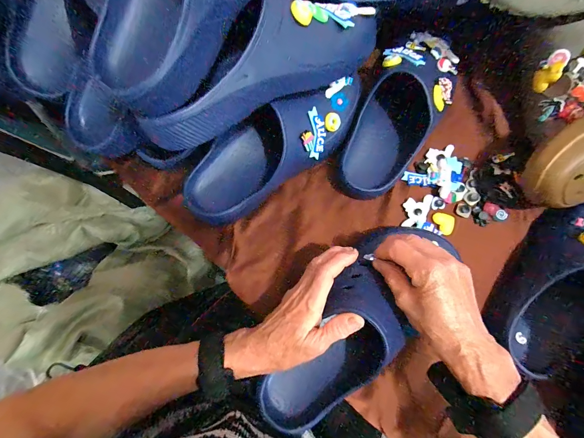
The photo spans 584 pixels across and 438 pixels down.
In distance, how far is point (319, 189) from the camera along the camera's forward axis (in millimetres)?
412

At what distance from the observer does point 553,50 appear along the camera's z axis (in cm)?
34.6

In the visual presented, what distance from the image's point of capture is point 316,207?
40.7 centimetres

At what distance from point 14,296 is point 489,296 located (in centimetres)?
112.7

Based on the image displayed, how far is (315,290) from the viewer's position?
0.958 feet

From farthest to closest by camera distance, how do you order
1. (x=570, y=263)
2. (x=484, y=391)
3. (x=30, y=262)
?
(x=30, y=262)
(x=570, y=263)
(x=484, y=391)

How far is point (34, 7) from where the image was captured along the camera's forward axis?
0.358 metres

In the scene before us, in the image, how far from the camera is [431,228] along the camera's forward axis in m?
0.390

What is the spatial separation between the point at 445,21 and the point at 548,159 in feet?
0.759

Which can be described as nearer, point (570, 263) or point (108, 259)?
point (570, 263)

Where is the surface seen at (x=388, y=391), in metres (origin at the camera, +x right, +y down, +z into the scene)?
(0.119, 0.213, 0.348)

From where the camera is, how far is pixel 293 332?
284 millimetres

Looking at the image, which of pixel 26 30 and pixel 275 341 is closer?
pixel 275 341

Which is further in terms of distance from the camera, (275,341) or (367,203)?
(367,203)

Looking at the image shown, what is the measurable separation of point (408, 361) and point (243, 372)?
0.202 m

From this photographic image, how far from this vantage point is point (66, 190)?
2.723 ft

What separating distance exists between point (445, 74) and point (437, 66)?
0.051 feet

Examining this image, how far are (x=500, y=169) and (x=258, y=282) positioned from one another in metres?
0.383

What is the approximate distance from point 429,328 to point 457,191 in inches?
9.27

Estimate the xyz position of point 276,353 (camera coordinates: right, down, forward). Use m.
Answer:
(-0.015, 0.136, 0.285)

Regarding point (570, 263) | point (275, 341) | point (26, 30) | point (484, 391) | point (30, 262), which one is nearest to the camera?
point (484, 391)

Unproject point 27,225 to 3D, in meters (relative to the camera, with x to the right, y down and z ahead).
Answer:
(-0.777, 0.019, 0.827)

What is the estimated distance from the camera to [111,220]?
792mm
